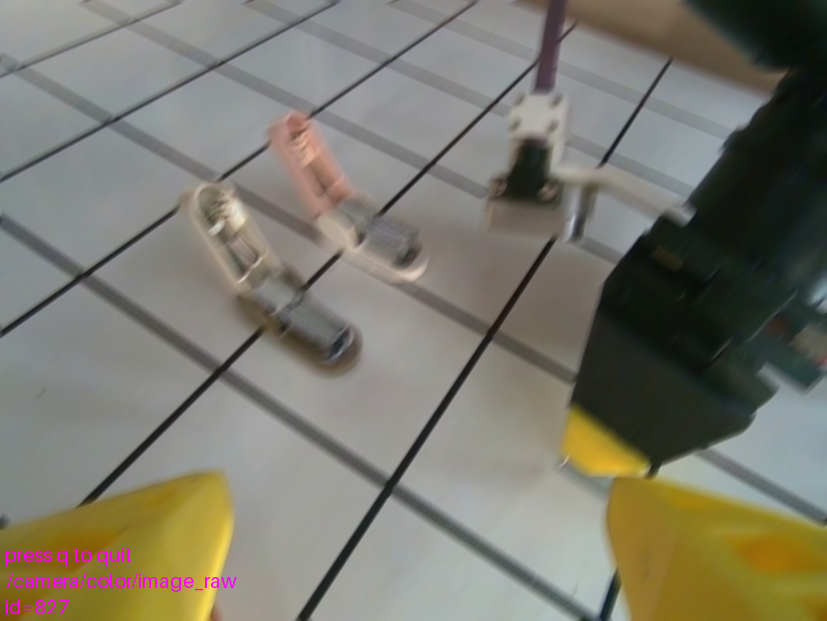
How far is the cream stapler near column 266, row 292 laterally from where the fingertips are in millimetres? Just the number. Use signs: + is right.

-73

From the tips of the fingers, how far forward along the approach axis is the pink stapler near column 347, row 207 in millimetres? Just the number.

218

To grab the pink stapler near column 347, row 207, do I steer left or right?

left

